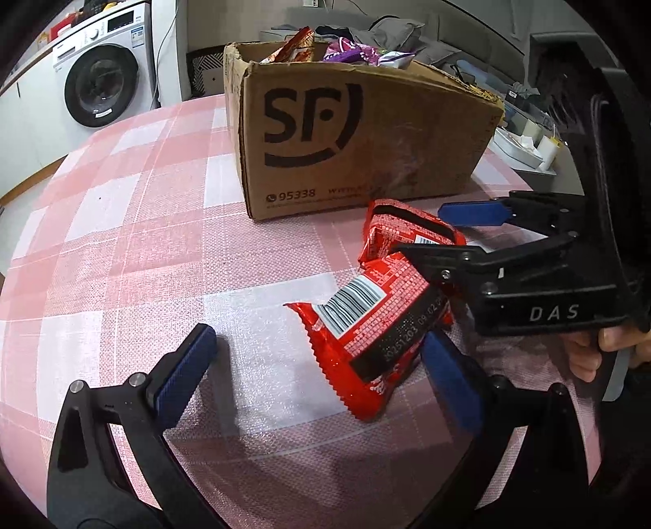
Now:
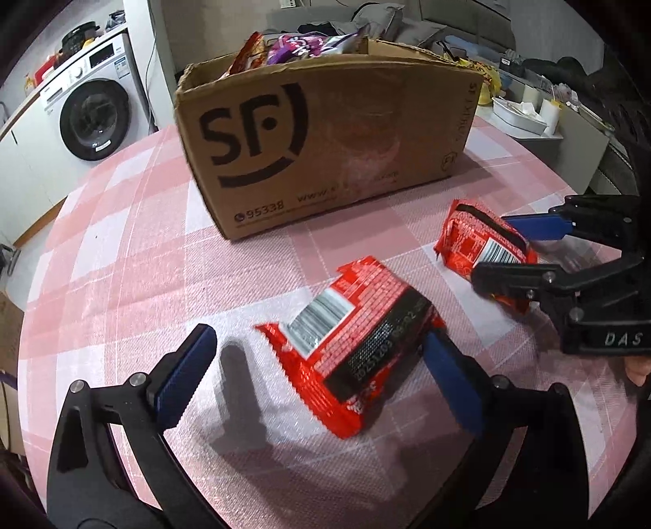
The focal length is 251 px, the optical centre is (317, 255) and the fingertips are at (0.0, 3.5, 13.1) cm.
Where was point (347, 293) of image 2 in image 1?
[379, 281]
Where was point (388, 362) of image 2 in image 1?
[411, 347]
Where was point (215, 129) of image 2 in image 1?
[278, 107]
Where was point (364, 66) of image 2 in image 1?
[414, 84]
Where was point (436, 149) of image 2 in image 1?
[452, 168]
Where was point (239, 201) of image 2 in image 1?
[276, 182]
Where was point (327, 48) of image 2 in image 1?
[385, 60]
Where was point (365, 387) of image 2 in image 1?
[389, 369]
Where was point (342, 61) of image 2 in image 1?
[398, 75]
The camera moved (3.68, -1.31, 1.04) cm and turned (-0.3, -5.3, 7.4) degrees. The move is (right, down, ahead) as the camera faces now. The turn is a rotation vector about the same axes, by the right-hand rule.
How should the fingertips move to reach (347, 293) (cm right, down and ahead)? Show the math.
In image 1: (379, 281)
Lens distortion: small
Without the rotation = (379, 281) rotated by (0.3, 5.3, -7.4) degrees = (407, 270)
Disparity in x = 407 - 347 = 60 px
Pixels from centre = 407 - 317 = 90 px
Depth = (focal length · move right - pixels from centre · move ahead) / disparity = (251 · 3.68 - 90 · 1.04) / 60 = (923.68 - 93.6) / 60 = 830.08 / 60 = 13.8 cm
Right of the camera = (x - centre x) · depth / focal length = (347 - 317) · 13.8 / 251 = 1.6 cm
Down from the camera = (y - centre y) · depth / focal length = (293 - 255) · 13.8 / 251 = 2.1 cm
Offset = (right, down, depth) - fingertips = (1.6, 2.1, 13.8) - (0.0, 3.5, 13.1) = (1.6, -1.4, 0.7) cm
Between the fingers? maybe
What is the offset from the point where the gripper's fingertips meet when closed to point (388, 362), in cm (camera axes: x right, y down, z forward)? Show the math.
In image 1: (411, 347)
Lens distortion: too large to triangulate
Estimated depth ≈ 12.1 cm
Right of the camera ≈ 3.8 cm
Down from the camera ≈ 5.7 cm
Offset = (right, down, depth) - fingertips = (3.8, 5.7, 12.1) - (0.0, 3.5, 13.1) = (3.8, 2.2, -1.0) cm
Between the fingers? no
